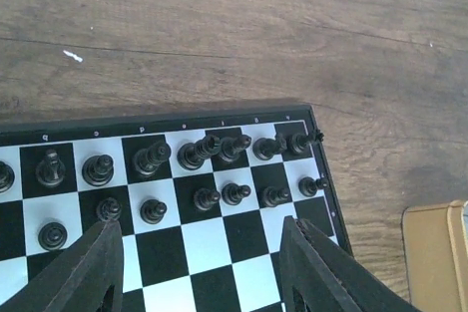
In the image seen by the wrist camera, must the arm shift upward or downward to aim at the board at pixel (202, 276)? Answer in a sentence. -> In image space, the end effector points at the board after moving down.
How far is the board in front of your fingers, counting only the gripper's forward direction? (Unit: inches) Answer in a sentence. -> Ignoring sideways offset, the board is ahead of the fingertips along the gripper's axis by 4.3 inches.
